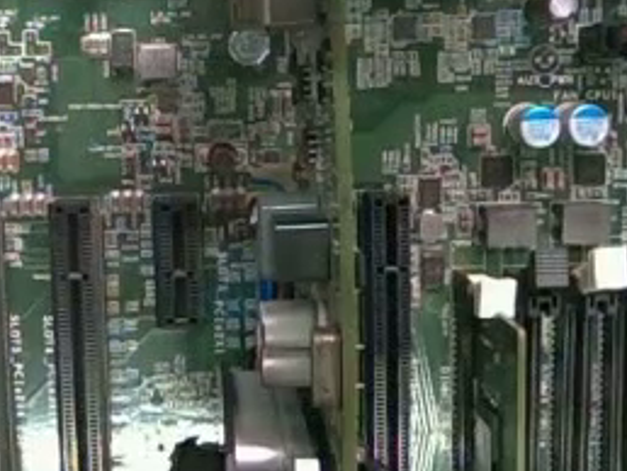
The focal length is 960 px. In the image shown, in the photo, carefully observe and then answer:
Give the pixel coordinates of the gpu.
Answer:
[295,309]

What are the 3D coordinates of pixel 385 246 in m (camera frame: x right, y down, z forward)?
(0.014, 0.002, 0.191)

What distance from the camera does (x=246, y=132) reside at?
0.625ft

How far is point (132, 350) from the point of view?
19.4 cm

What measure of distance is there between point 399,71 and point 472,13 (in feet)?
0.060

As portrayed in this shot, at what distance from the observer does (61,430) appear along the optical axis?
19.5cm

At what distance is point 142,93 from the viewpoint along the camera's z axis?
0.615 feet

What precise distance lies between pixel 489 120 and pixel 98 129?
0.257ft

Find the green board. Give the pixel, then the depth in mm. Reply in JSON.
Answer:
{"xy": [71, 139], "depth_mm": 187}

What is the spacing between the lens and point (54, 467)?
7.70 inches

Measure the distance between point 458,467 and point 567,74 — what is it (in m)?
0.083

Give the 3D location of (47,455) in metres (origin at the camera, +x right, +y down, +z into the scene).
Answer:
(-0.055, 0.045, 0.195)

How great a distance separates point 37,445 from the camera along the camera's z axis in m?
0.195

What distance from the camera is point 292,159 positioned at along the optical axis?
7.59 inches

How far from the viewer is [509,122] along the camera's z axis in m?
0.196

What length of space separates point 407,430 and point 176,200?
6.6 cm
